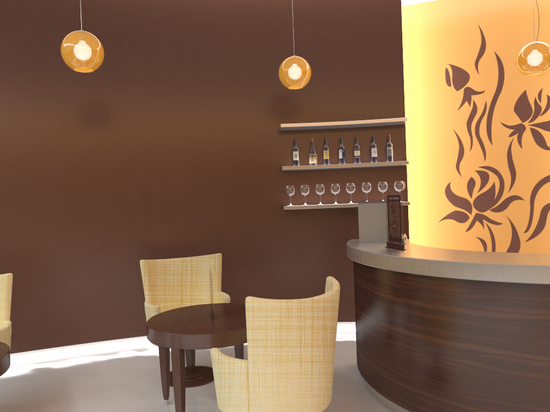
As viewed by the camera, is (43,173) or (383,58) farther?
(383,58)

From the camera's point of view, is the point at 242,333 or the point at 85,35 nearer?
the point at 242,333

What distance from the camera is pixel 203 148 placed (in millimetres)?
5148

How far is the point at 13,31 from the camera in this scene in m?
4.59

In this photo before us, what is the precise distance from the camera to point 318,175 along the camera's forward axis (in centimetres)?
525

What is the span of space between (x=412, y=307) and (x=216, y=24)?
3695 mm

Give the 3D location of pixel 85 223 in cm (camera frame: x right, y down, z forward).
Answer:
(-193, 18, 483)

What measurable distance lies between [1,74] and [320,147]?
325 centimetres

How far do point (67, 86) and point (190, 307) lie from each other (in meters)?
2.66

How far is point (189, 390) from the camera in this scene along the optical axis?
12.4ft

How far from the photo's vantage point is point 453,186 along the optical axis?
5.71 meters

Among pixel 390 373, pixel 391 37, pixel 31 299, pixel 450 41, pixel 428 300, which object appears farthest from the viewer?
pixel 450 41

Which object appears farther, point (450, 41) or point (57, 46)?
point (450, 41)

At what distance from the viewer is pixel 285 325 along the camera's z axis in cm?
237

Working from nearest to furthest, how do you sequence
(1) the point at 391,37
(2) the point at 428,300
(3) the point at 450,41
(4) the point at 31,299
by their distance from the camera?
(2) the point at 428,300
(4) the point at 31,299
(1) the point at 391,37
(3) the point at 450,41

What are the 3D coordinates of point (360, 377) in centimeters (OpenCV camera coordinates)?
(70, 141, 392)

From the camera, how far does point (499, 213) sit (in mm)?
5530

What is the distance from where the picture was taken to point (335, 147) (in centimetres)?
524

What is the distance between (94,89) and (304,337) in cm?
366

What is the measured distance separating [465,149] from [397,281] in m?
3.13

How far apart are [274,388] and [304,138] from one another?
3.32m

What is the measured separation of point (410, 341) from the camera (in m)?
3.05

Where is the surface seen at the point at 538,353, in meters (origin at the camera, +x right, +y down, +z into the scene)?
(1.41, 0.79, 2.54)
